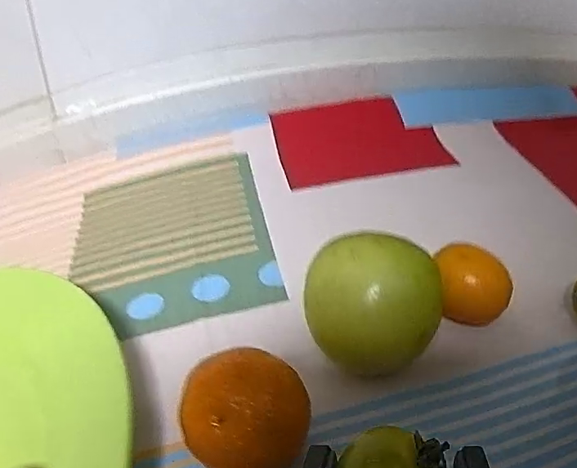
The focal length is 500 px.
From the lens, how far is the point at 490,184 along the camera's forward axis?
279 millimetres

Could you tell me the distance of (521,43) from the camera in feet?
1.19

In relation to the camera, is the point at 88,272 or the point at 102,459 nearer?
the point at 102,459

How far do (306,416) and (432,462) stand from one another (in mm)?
52

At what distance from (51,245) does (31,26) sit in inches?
6.01

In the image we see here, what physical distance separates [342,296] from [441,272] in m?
0.05

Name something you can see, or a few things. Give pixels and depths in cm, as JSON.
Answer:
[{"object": "small orange", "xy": [472, 283], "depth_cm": 18.1}]

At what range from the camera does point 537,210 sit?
256mm

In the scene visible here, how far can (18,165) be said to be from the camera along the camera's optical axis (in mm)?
327

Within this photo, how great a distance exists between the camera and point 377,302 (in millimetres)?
155

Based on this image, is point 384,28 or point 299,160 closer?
point 299,160

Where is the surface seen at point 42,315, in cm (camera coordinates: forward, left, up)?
(20.3, 11.1, -3.0)

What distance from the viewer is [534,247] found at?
23.0 cm

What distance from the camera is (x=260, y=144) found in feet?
1.06

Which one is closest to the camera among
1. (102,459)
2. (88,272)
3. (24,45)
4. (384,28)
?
(102,459)

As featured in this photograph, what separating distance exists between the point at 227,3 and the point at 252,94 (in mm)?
68

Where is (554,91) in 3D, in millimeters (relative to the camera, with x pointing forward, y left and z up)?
(361, -208, 127)

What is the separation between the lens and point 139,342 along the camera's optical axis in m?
0.21
